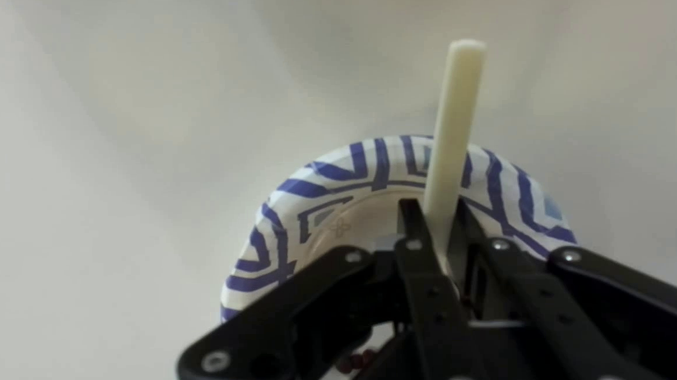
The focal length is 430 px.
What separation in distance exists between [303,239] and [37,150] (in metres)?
0.129

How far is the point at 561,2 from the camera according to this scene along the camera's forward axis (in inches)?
7.46

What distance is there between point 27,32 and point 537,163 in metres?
0.237

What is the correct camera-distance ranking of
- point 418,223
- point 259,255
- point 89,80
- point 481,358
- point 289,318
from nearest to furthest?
point 481,358 → point 289,318 → point 418,223 → point 259,255 → point 89,80

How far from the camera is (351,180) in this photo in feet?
0.546

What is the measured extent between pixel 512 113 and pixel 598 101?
41 millimetres

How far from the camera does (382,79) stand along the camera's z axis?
19.4 centimetres

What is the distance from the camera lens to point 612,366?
0.234 feet

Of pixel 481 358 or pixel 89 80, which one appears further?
pixel 89 80

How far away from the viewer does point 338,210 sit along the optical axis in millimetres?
178

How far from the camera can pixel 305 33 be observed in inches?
7.50

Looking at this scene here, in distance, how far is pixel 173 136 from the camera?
198 millimetres

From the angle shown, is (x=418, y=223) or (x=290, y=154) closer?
(x=418, y=223)

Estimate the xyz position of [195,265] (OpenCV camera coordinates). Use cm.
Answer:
(-6.9, 3.6, 20.8)

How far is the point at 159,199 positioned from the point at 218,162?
3.3 centimetres

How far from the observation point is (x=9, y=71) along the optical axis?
0.192 m

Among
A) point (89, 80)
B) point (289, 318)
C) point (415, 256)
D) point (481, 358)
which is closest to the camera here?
point (481, 358)

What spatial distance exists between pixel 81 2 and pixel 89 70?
28mm

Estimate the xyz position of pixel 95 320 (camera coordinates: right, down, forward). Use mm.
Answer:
(-118, 63, 212)

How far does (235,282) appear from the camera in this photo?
0.173m

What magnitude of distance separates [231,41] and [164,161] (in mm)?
63

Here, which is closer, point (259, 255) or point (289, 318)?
point (289, 318)

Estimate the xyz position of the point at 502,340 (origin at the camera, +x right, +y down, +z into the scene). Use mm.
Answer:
(35, 32, 90)
